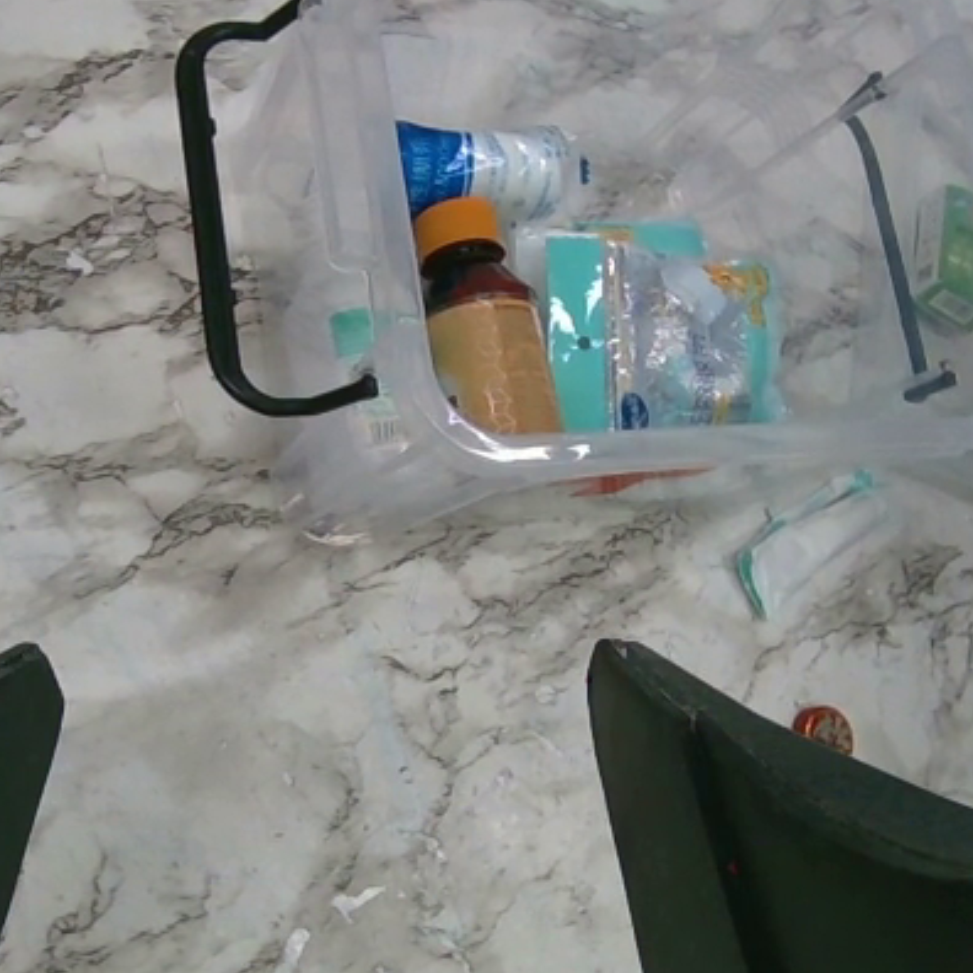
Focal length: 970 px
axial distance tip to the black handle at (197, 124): 16cm
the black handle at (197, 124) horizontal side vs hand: left
